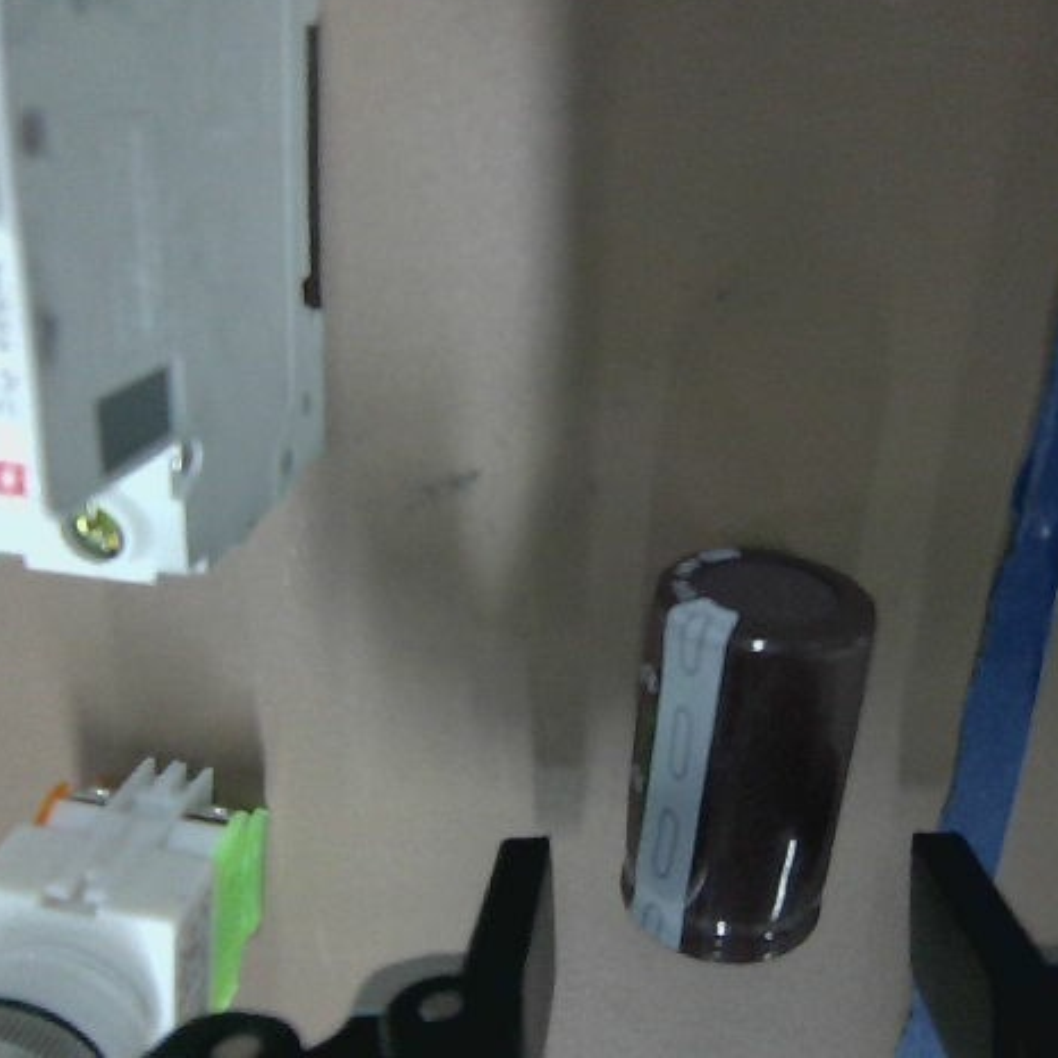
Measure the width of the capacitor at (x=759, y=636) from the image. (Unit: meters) For the capacitor at (x=759, y=636), the width is 0.029 m.
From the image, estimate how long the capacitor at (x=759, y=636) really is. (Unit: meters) Tip to tip, the capacitor at (x=759, y=636) measures about 0.058 m.
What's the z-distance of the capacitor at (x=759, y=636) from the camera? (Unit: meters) The scene depth at the capacitor at (x=759, y=636) is 0.133 m.
